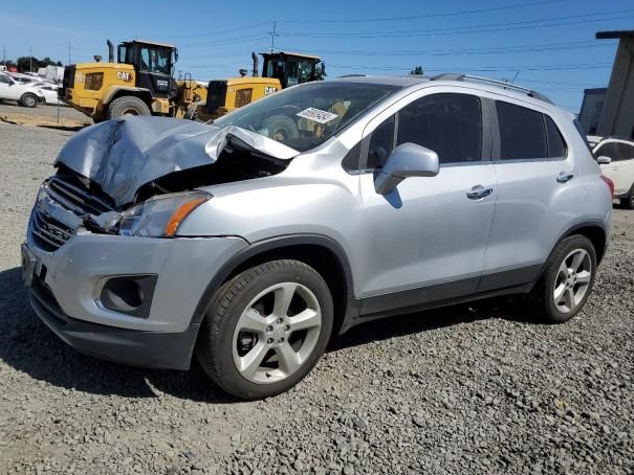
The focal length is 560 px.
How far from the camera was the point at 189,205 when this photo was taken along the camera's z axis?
259cm

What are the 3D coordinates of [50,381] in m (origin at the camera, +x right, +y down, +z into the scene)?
(-1.41, 0.76, 2.94)

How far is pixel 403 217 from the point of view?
3201 millimetres

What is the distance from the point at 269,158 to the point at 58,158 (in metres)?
1.48

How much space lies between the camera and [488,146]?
12.4ft

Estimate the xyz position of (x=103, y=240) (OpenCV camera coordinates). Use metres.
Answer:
(-0.99, 0.01, 2.59)

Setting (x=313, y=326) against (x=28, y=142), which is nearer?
(x=313, y=326)

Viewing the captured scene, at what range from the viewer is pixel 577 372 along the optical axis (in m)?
3.67

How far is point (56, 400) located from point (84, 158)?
1.36 m

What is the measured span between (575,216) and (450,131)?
1.40 m

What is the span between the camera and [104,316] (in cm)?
261

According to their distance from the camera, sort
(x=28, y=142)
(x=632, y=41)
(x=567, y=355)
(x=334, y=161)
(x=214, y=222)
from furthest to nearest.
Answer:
(x=632, y=41), (x=28, y=142), (x=567, y=355), (x=334, y=161), (x=214, y=222)

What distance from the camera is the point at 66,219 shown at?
113 inches

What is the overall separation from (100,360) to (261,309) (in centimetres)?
104

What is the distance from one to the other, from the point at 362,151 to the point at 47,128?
19.7 m

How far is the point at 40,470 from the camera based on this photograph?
2.28 metres

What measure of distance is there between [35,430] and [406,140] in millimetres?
2499

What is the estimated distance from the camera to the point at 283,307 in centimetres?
288

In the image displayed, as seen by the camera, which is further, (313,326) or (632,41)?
(632,41)

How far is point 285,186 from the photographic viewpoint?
2823 mm

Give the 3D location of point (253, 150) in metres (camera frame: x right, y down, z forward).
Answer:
(-0.33, -0.46, 2.90)

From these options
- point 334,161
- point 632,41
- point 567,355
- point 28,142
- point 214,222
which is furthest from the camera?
point 632,41

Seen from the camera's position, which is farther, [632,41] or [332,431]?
[632,41]
